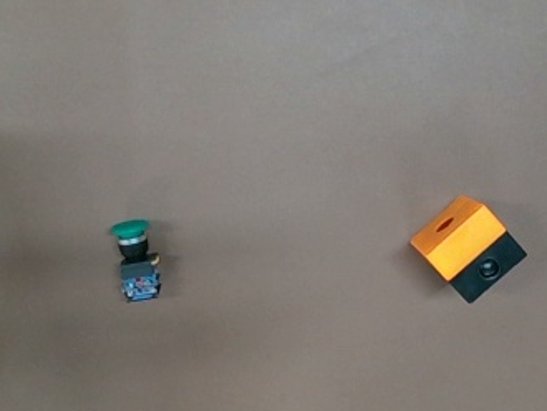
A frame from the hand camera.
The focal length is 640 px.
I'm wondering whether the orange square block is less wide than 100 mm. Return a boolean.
true
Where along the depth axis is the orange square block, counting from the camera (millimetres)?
591 mm
